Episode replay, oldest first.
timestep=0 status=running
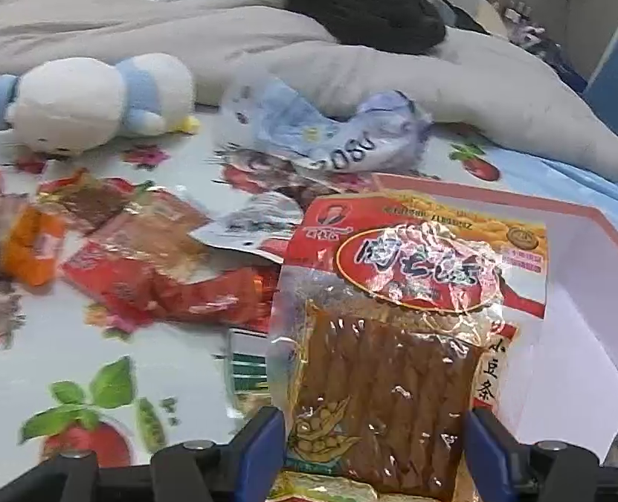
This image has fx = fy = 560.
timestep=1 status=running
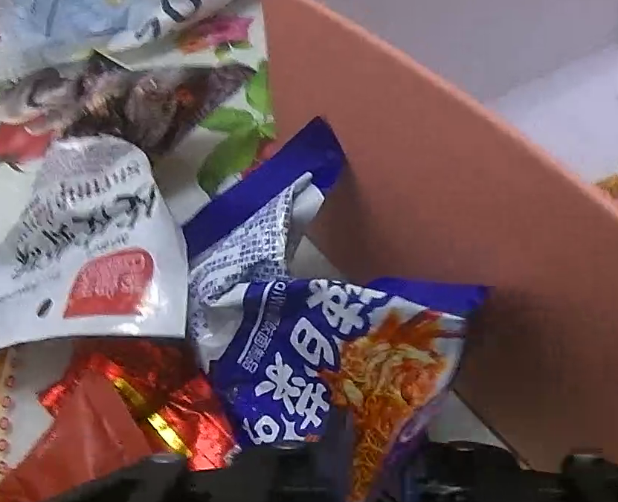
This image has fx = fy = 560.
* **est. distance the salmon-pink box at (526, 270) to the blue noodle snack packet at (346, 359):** 54 millimeters.
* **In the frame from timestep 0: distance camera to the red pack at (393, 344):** 165 millimeters.
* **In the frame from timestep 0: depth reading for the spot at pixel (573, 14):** 1958 millimeters.
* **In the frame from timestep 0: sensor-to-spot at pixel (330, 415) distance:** 155 millimeters.
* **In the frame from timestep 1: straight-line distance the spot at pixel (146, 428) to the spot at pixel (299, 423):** 60 millimeters.
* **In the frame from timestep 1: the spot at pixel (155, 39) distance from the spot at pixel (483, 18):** 204 millimeters.
